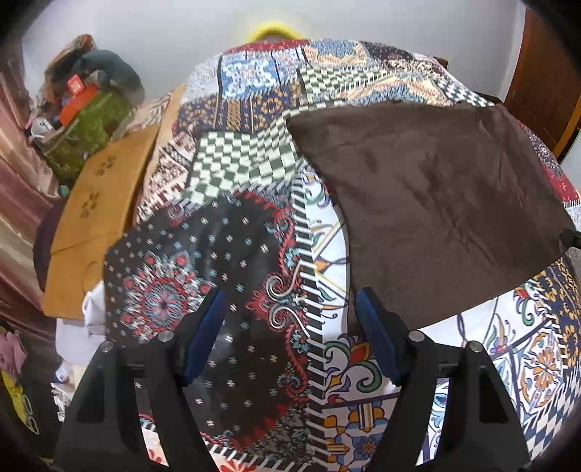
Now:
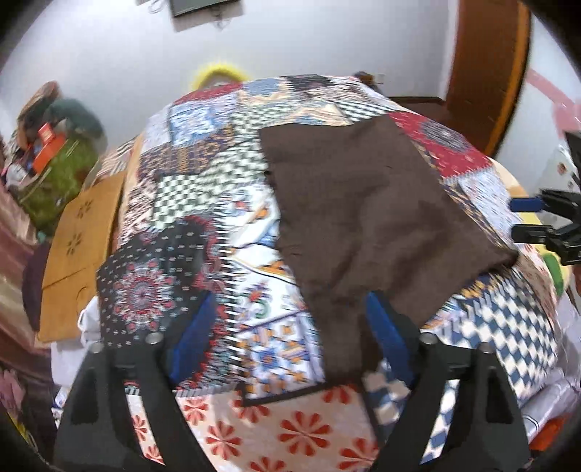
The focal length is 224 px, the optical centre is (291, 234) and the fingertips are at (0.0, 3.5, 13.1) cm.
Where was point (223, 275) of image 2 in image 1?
[301, 301]
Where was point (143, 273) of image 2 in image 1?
[167, 273]
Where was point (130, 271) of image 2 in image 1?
[149, 265]
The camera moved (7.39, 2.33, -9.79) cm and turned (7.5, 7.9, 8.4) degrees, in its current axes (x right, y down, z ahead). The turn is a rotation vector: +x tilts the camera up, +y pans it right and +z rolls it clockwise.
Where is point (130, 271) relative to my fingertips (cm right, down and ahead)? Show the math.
Match in image 1: (149, 265)
Lens distortion: noticeable, but triangulation still works here
Corrected for the turn = (149, 265) rotated by (-7.5, -7.9, -8.4) degrees = (104, 327)
Disparity in y = 327 - 271 = 56 px
Pixels from centre = 327 - 234 = 93 px
Depth = (focal length × move down - pixels from centre × move ahead) / disparity = (224 × 2.33 - 93 × (-9.79)) / 56 = (521.92 - (-910.47)) / 56 = 1432.39 / 56 = 25.6 cm
Right of the camera ≈ -23.0 cm
Down from the camera ≈ 5.3 cm
Offset = (right, down, depth) - fingertips = (-23.0, 5.3, 25.6) - (0.0, 3.5, 13.1) = (-23.0, 1.8, 12.5) cm
Would the fingertips close on that exact spot? no
